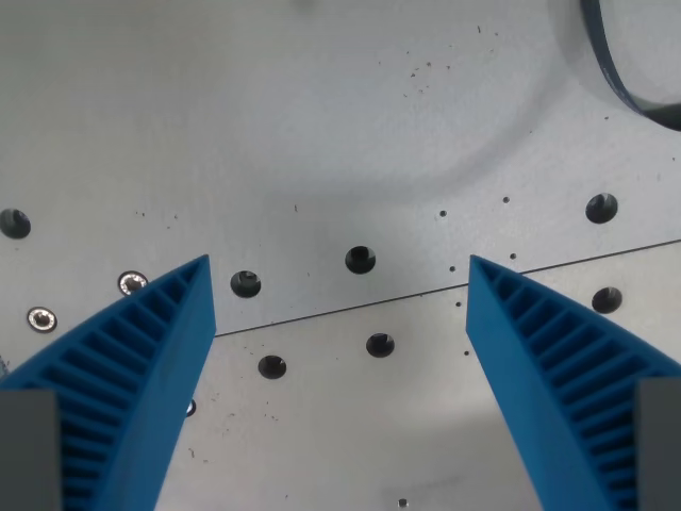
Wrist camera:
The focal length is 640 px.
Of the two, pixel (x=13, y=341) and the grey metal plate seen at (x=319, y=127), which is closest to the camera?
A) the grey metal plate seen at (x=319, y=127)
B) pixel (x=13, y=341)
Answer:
A
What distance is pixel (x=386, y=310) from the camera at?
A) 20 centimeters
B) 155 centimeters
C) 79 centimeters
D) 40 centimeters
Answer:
D
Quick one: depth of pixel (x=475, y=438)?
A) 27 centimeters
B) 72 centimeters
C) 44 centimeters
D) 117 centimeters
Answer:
C
